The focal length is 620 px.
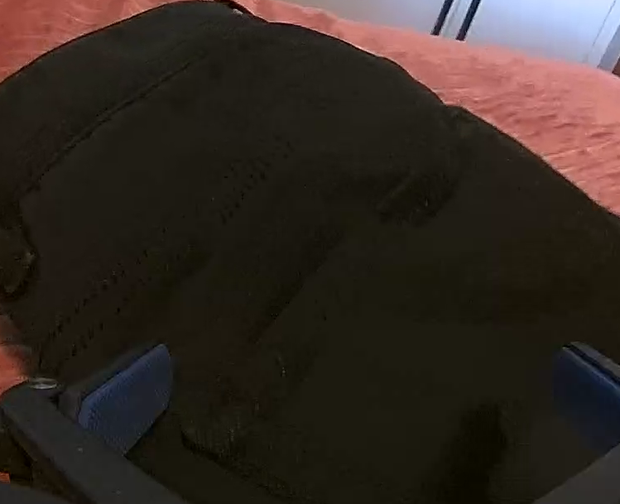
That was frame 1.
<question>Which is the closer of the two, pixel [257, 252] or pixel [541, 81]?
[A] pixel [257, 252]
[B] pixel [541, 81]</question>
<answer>A</answer>
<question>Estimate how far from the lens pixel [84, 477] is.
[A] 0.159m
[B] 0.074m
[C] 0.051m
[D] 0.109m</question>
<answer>B</answer>
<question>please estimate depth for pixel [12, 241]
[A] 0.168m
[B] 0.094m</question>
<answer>A</answer>
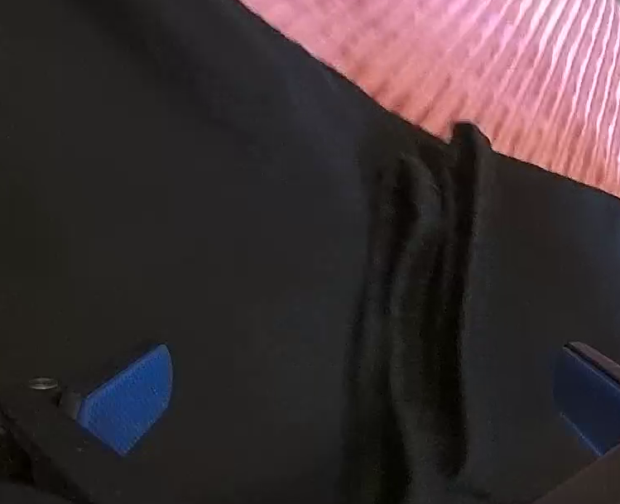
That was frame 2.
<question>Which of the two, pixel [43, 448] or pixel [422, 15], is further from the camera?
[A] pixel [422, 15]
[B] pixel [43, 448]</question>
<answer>A</answer>
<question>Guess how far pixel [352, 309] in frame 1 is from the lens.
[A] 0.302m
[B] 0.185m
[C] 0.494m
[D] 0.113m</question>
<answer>B</answer>
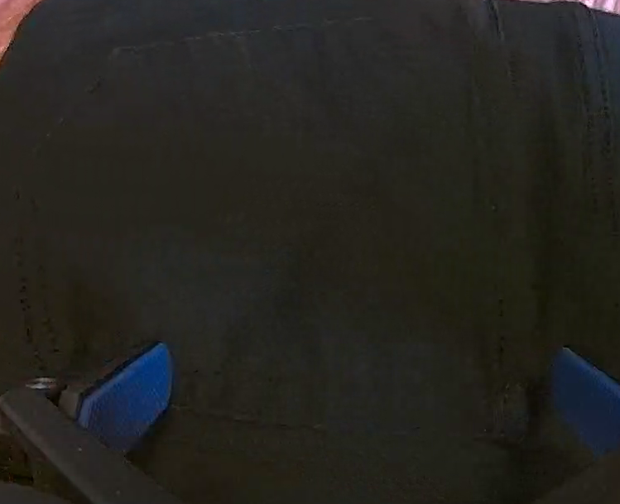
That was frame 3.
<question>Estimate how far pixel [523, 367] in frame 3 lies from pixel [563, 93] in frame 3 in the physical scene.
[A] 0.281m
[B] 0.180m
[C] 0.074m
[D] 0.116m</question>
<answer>D</answer>
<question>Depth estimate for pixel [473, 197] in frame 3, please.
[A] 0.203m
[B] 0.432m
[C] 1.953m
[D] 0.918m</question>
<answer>A</answer>
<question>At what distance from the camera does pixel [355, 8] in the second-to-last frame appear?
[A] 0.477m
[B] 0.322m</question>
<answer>B</answer>
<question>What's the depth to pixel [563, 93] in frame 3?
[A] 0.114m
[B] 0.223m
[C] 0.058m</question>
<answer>B</answer>
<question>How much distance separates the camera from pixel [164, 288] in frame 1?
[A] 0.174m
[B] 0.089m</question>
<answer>A</answer>
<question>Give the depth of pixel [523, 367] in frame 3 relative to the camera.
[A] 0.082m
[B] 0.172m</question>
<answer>B</answer>
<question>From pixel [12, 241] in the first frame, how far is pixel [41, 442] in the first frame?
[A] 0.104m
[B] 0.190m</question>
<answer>A</answer>
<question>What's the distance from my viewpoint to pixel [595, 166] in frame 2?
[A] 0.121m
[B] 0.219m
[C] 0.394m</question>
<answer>C</answer>
